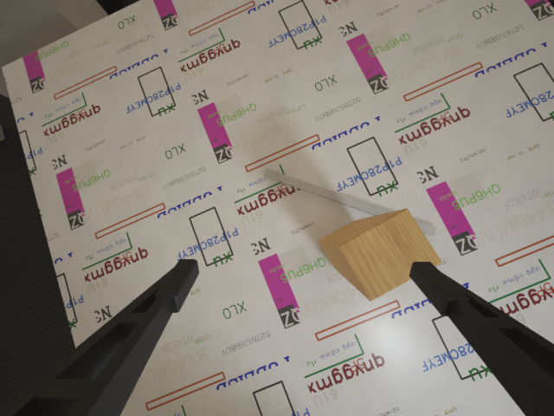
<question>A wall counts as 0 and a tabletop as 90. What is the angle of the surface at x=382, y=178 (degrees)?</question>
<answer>approximately 90°</answer>
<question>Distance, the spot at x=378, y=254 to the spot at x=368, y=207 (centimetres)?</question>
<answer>approximately 19.2cm</answer>
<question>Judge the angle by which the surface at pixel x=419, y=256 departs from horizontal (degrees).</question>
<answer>approximately 0°</answer>
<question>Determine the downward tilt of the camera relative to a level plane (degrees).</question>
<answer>approximately 82°</answer>
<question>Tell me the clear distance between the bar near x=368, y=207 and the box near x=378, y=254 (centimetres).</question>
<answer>approximately 2.0cm</answer>
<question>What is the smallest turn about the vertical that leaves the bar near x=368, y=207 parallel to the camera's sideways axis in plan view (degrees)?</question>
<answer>approximately 21°</answer>
